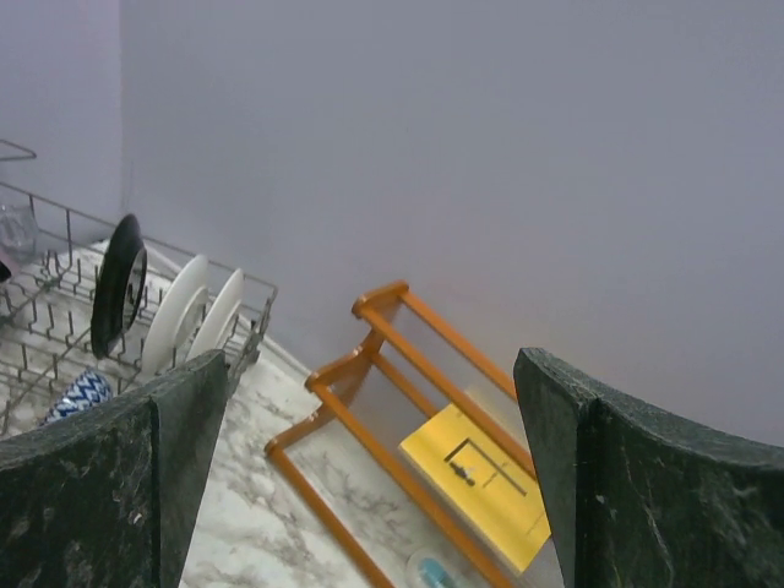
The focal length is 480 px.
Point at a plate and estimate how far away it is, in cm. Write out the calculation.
Position in the image: (175, 321)
Endpoints: (150, 374), (205, 257)
Size in pixels = √((205 − 150)² + (374 − 257)²) = 129 px
True size ≈ 19.0 cm
Distance from the camera = focal length × true size ÷ size in pixels = 480 × 19.0 ÷ 129 = 70.7 cm
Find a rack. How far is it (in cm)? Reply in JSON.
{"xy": [47, 299], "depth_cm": 83.2}
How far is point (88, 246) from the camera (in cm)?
97.5
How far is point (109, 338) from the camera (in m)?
0.668
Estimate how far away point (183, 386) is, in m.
0.114
